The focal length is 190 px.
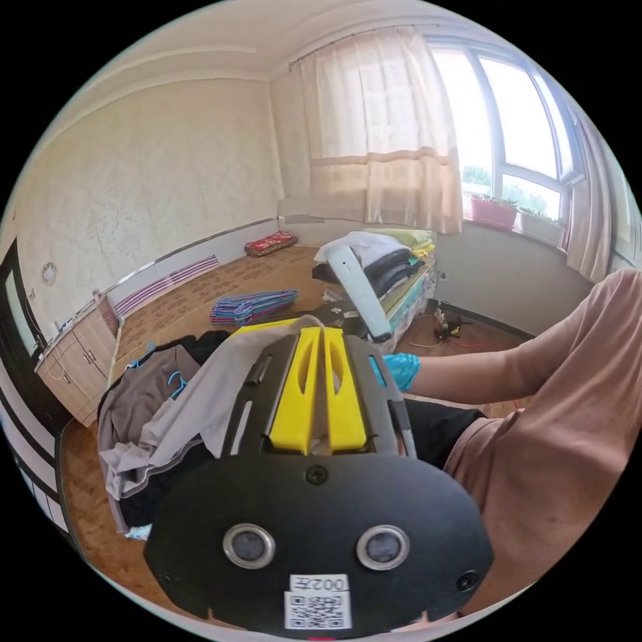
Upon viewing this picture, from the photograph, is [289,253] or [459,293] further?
[289,253]

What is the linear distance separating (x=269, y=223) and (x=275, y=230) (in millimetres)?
124

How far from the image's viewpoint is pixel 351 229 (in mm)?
1697

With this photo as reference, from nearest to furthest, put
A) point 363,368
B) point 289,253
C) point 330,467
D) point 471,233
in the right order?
1. point 330,467
2. point 363,368
3. point 471,233
4. point 289,253

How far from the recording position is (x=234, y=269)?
1.740m

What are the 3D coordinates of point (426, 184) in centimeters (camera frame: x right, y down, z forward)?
(77.3, -106.0, 106.0)

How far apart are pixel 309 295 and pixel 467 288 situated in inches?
54.72

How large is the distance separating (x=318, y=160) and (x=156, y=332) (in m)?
2.184

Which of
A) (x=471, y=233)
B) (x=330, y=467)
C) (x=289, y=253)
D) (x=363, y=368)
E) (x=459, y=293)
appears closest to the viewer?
(x=330, y=467)

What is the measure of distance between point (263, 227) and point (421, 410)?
8.467 feet

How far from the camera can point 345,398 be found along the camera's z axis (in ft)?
0.246

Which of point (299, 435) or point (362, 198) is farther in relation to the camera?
point (362, 198)

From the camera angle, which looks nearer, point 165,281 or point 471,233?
point 471,233

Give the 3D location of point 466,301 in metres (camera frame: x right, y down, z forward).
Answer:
(1.298, -0.223, 1.422)

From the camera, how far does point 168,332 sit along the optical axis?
3.080 ft

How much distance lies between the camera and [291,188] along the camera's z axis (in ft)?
6.706

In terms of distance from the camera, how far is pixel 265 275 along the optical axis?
1.463m

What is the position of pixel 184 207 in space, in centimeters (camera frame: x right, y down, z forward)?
(-147.2, -124.5, 142.5)

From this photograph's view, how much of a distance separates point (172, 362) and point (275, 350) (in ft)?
2.600

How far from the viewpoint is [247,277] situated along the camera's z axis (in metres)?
1.471

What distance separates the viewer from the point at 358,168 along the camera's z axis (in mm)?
1371

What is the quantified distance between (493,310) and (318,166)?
2.248m

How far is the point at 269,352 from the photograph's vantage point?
0.318 ft
